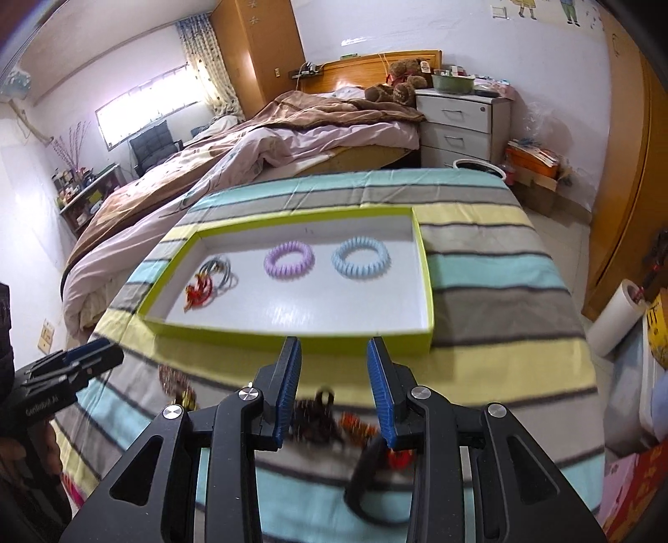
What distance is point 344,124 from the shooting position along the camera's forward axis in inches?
38.34

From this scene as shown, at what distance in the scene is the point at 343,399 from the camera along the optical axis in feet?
0.529

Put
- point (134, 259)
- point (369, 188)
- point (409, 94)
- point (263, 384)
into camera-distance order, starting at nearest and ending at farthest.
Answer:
point (263, 384) → point (369, 188) → point (134, 259) → point (409, 94)

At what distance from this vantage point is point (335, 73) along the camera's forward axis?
64.08 inches

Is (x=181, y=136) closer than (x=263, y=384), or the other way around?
(x=263, y=384)

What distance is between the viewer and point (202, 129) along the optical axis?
2.239 metres

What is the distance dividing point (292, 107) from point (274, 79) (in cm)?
61.7

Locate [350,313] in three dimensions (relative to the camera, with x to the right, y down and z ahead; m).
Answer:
(0.015, 0.027, 0.210)

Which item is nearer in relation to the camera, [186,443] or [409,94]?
[186,443]

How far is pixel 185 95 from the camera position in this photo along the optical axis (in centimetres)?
193.1

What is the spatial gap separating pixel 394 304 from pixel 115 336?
33.6 cm

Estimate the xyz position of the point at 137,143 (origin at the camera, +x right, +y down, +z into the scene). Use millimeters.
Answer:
(-1976, -1398, 1768)

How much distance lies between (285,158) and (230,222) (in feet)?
1.969

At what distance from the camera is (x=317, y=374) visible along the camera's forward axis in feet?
0.582

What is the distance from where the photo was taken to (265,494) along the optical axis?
11.7 cm

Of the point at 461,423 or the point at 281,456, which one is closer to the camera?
the point at 461,423

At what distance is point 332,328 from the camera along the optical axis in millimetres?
202

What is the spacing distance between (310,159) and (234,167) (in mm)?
309

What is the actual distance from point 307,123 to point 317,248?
0.921 m

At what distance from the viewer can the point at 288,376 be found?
0.301ft

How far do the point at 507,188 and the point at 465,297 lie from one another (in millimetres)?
249

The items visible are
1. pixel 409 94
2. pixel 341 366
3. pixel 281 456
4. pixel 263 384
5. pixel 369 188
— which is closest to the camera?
pixel 263 384

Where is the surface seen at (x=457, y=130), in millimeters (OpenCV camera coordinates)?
(581, -694, 934)
